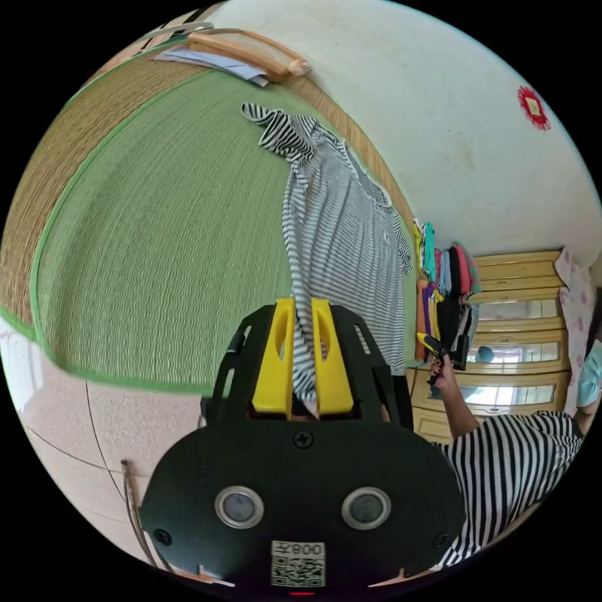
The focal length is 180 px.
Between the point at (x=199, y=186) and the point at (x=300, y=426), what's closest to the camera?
The point at (x=300, y=426).
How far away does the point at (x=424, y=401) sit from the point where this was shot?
125.0 centimetres.
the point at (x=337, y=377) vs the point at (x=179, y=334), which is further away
The point at (x=179, y=334).
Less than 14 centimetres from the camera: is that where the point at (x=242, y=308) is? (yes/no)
No.
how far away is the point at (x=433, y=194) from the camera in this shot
75.4 centimetres.
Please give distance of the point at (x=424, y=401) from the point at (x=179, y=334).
185.4 centimetres.
